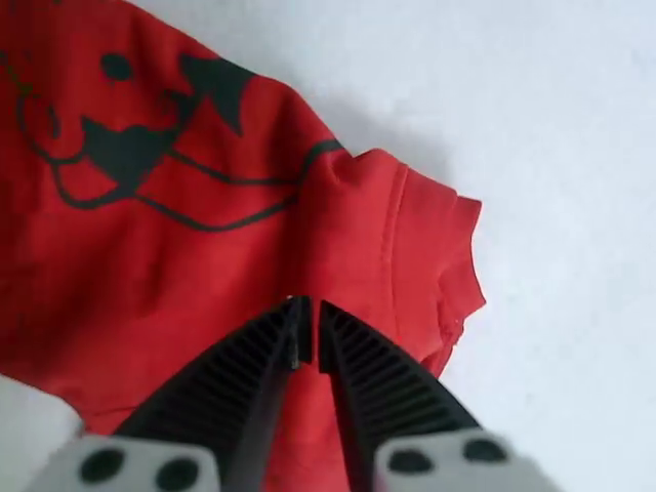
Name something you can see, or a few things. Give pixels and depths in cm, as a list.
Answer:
- red shirt [155, 256]: 17.7 cm

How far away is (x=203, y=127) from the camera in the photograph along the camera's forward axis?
0.166m

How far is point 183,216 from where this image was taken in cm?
17.5

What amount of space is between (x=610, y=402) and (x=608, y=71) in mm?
147

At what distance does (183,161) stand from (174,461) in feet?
0.394

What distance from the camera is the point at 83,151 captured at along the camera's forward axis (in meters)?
0.168

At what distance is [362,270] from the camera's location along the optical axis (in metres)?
0.171

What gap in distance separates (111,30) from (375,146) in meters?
0.100

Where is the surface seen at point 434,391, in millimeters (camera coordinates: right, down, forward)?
(23, 31, 94)

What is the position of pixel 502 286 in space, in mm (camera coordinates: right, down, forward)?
(76, 20, 197)

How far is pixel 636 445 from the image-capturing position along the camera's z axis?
224 mm

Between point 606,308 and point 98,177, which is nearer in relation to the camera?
point 98,177

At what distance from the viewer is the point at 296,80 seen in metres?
0.171

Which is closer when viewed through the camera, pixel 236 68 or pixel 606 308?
pixel 236 68

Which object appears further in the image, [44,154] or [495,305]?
[495,305]

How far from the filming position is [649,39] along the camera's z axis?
0.574 feet

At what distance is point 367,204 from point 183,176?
0.225 feet

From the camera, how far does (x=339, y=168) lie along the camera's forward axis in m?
0.170
